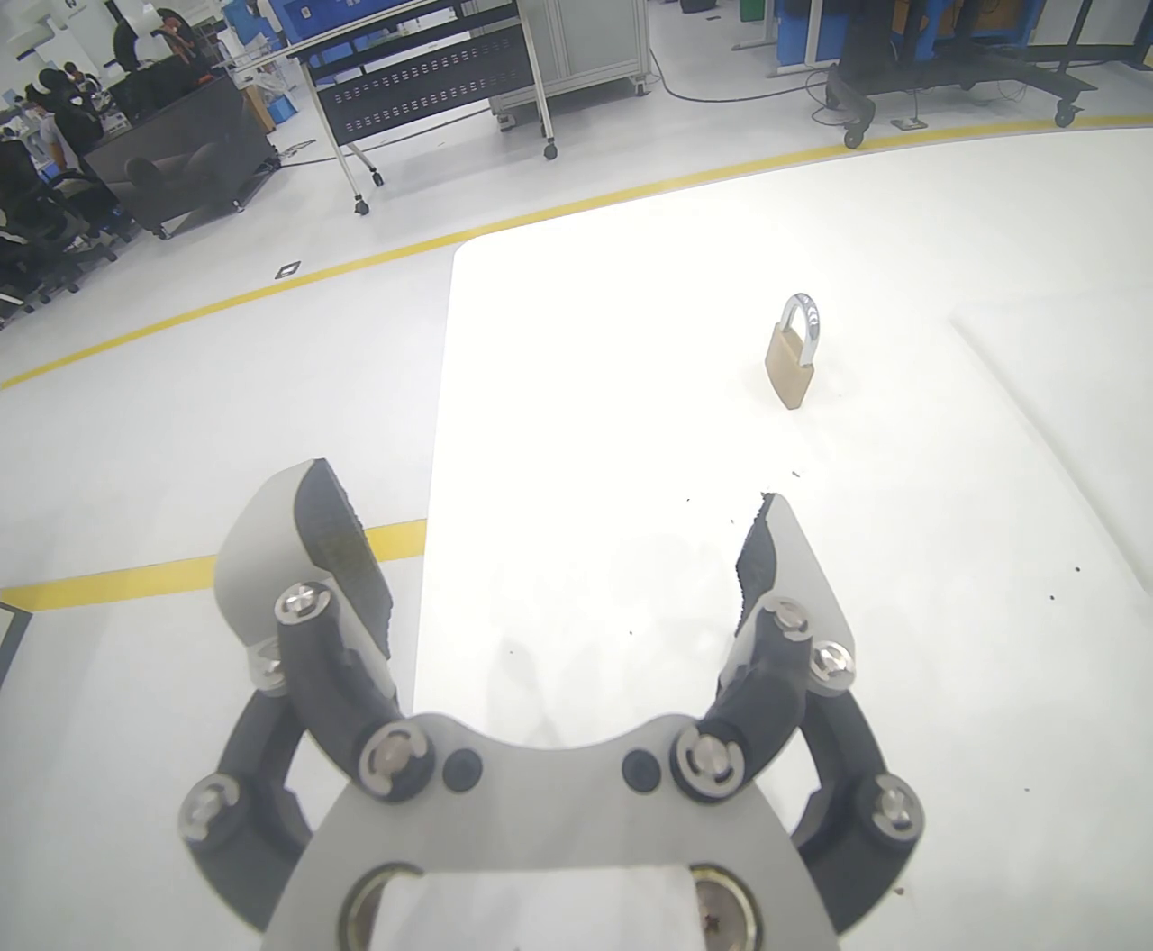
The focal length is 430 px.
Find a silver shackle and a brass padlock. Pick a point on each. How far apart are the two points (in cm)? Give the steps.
Silver shackle: pixel (798, 302), depth ~ 24.1 cm
Brass padlock: pixel (790, 355), depth ~ 25.7 cm
Gap across the image ~ 2.6 cm
Depth gap = 25.7 - 24.1 = 1.6 cm
Straight-line distance = sqrt(gap across the image**2 + depth gap**2) = sqrt(2.6**2 + 1.6**2) = 3.1 cm
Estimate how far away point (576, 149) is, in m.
2.200
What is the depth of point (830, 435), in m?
0.257
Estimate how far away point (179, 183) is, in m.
2.682
